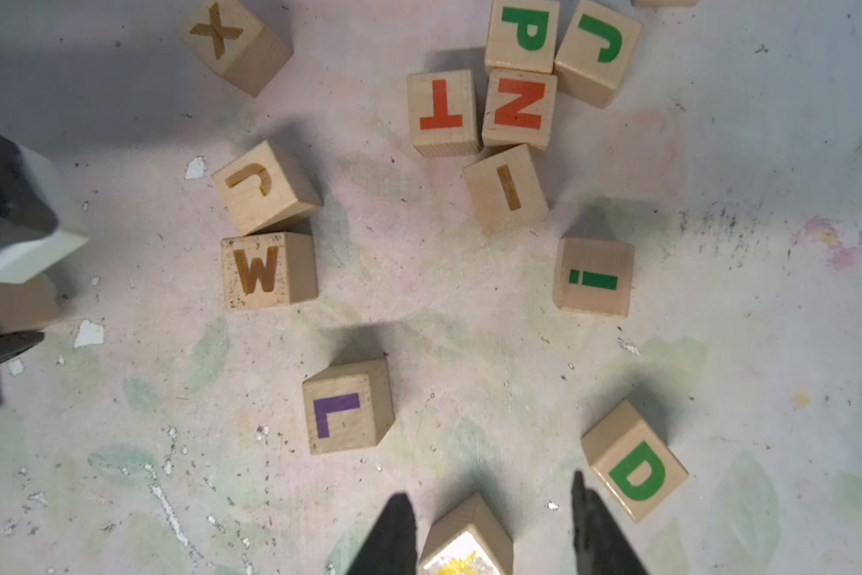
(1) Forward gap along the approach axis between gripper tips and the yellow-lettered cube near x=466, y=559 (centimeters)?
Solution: Approximately 6.3 centimeters.
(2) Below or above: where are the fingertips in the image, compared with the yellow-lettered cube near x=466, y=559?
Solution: The fingertips appear above the yellow-lettered cube near x=466, y=559 in the image.
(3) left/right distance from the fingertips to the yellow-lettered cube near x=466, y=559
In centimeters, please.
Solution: 0.7 centimeters to the left.
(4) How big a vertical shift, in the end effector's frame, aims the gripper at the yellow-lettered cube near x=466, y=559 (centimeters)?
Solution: Should be 11.9 centimeters down.
